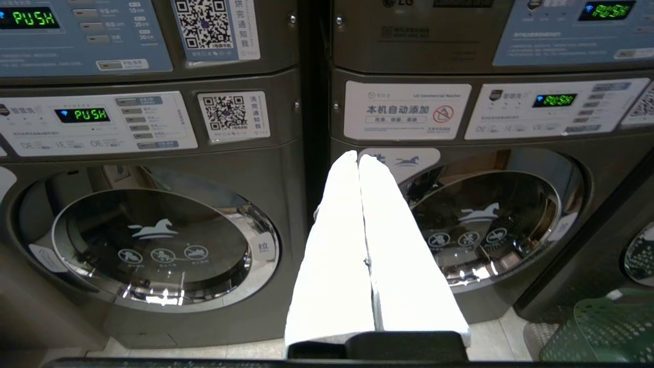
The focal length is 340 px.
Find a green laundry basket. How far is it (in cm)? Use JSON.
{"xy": [607, 332], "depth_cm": 112.9}
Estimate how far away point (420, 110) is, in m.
0.539
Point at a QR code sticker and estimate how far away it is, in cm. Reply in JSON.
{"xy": [203, 14], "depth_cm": 41.3}
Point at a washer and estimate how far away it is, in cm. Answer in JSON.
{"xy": [153, 210], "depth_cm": 67.5}
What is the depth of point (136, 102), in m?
0.481
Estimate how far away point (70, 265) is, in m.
0.776
